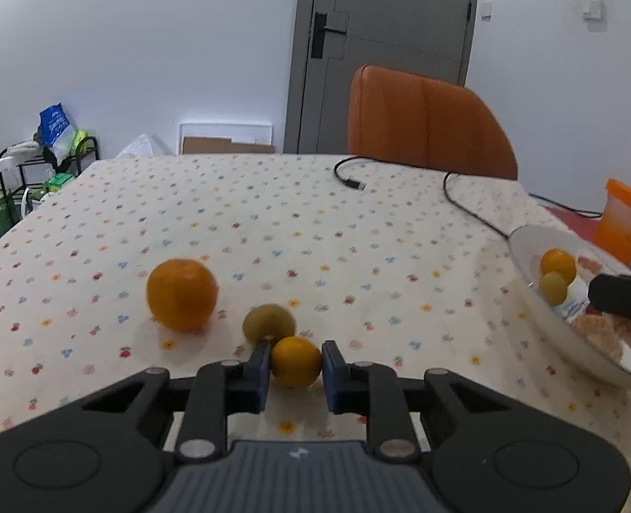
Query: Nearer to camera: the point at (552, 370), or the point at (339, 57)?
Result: the point at (552, 370)
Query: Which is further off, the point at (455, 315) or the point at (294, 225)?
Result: the point at (294, 225)
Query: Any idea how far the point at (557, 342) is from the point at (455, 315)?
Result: approx. 78 mm
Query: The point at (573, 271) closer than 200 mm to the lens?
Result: no
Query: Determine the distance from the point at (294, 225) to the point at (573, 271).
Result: approx. 260 mm
